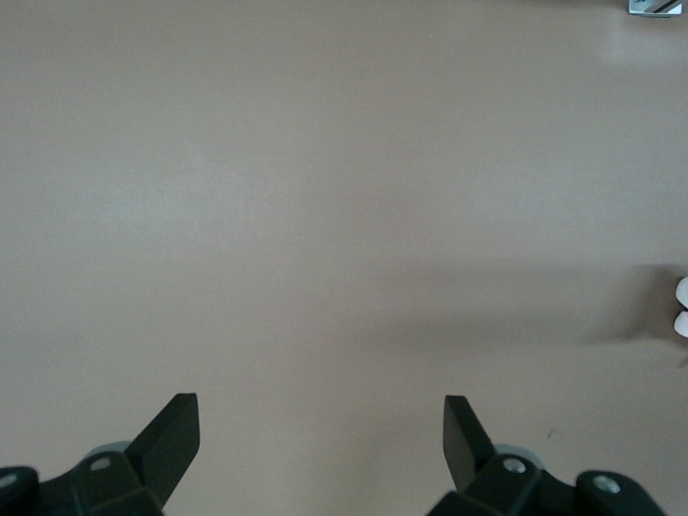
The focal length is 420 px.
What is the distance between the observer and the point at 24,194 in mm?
580

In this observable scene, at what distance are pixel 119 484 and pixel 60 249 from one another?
60.5 cm

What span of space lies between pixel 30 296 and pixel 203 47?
43.1 centimetres

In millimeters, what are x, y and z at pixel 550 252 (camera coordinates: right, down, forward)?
(311, -16, 634)

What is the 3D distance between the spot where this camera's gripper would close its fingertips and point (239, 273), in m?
0.47

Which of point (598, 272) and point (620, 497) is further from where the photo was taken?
point (598, 272)

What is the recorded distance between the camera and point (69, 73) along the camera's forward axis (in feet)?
1.88

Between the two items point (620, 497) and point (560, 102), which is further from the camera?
point (560, 102)

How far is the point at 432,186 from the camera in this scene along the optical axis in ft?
2.02

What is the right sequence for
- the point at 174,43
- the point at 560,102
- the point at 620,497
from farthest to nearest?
the point at 560,102 > the point at 174,43 > the point at 620,497

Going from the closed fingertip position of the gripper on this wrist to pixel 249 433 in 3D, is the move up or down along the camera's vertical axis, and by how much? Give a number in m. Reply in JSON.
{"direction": "down", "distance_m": 0.196}

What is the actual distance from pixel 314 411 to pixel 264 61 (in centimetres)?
51.6

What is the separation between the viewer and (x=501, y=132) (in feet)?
2.02

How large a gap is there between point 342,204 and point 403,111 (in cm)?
16.2

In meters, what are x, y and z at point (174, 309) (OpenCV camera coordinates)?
(-0.252, 0.068, 0.606)

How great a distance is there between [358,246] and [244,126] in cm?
23.7

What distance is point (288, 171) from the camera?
0.60m

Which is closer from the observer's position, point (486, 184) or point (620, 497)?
point (620, 497)

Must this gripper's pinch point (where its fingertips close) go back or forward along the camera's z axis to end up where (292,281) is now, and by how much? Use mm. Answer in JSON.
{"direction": "forward", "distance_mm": 449}

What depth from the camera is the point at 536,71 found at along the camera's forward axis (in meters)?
0.61

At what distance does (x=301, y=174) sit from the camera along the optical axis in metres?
0.60

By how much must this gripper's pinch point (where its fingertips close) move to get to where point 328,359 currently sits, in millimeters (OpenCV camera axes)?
(-18, 83, 461)

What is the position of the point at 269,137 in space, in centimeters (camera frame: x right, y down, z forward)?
(-11.2, -18.0, 59.6)

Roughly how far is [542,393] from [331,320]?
0.35 metres

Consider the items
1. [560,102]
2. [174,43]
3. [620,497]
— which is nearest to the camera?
[620,497]

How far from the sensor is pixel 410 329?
24.79 inches

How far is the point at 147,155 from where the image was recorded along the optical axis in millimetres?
587
